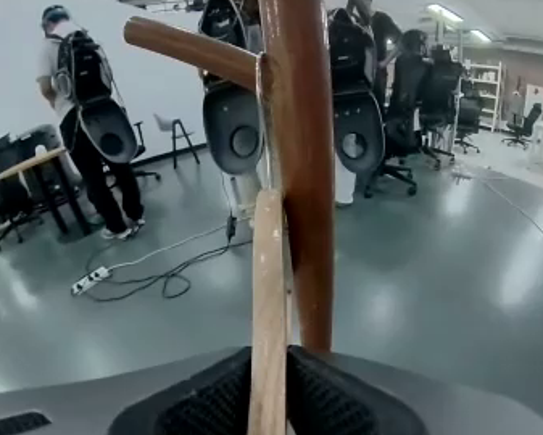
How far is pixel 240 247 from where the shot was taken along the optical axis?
151.1 cm

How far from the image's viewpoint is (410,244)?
4.351 feet

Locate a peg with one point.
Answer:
[190, 50]

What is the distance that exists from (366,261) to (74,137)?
195.7cm

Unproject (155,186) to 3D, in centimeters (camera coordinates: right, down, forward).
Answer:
(-139.7, -38.6, 278.1)

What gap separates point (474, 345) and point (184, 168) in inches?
135.34

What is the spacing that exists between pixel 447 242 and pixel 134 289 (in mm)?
1874

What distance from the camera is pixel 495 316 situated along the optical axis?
0.809 metres

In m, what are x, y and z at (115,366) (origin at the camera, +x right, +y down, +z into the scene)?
(-0.679, 0.637, 0.844)

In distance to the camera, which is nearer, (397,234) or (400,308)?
(400,308)

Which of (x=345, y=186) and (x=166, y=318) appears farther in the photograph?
(x=345, y=186)

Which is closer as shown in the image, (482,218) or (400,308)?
(400,308)

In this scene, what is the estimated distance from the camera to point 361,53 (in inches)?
45.32

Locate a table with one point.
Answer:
[39,160]

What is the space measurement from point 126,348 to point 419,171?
2.753m

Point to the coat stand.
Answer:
(297,132)

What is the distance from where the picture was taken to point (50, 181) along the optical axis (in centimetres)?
253.4

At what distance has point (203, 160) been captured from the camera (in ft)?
11.461

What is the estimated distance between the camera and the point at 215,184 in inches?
100.20

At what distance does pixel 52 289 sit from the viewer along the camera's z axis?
1316 millimetres
